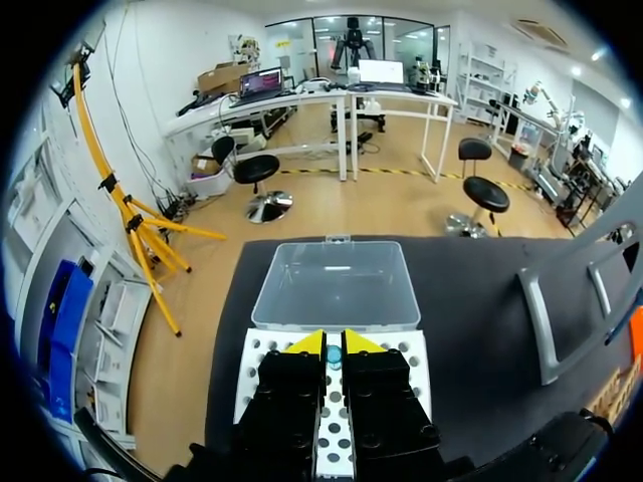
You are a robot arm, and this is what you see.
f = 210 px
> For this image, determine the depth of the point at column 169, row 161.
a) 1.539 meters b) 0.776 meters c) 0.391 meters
a)
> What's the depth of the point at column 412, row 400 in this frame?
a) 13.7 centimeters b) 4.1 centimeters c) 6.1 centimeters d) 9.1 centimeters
c)
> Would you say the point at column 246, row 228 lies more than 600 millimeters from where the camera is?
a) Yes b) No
a)
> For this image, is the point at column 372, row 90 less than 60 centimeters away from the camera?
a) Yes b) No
b)
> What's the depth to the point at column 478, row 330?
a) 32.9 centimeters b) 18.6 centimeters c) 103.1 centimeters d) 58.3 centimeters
b)
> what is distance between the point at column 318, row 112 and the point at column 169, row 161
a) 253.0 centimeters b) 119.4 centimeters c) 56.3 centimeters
a)
